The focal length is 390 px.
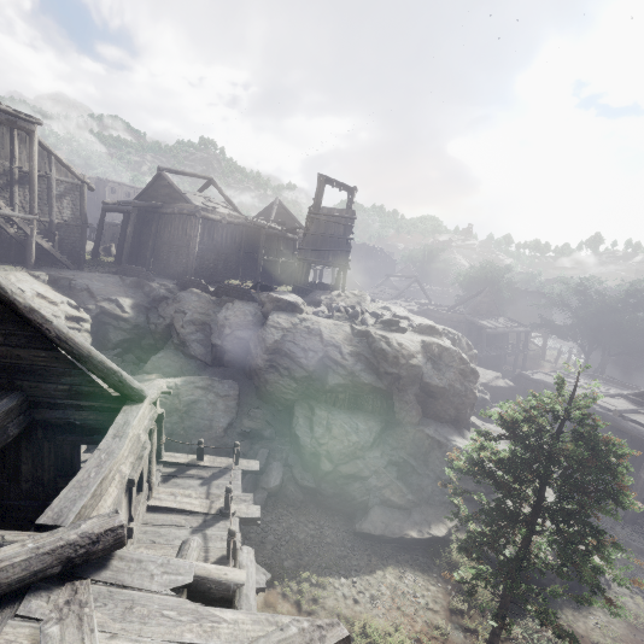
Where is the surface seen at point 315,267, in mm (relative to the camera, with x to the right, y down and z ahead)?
(-736, -5475, 37890)

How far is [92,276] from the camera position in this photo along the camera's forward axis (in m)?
24.0

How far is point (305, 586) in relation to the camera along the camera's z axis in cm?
1180

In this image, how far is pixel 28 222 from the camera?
2148 cm

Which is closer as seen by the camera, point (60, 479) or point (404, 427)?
point (60, 479)

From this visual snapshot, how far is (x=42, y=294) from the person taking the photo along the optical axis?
1939 cm

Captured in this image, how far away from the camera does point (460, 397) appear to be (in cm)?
1862

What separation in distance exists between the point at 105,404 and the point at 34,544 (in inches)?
191

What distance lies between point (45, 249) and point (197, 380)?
580 inches

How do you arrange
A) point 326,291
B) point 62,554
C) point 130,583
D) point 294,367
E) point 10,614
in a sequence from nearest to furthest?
point 10,614 < point 62,554 < point 130,583 < point 294,367 < point 326,291

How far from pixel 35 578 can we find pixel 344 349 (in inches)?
578

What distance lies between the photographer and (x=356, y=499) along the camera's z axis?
50.1ft

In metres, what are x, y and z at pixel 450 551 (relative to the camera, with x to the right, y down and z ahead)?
(4.53, 8.15, 14.44)

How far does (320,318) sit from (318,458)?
7211mm

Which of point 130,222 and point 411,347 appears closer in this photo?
point 411,347

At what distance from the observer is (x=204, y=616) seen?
4398 millimetres

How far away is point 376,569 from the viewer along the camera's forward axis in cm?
1312

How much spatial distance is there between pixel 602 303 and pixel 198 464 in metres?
46.7

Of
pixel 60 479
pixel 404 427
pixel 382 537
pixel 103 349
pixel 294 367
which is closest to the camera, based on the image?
pixel 60 479

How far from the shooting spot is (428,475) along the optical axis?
16.4 m

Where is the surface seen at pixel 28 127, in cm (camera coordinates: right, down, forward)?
(-1667, -1105, 2049)

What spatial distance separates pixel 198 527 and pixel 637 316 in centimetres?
4831

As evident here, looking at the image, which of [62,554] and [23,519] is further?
[23,519]
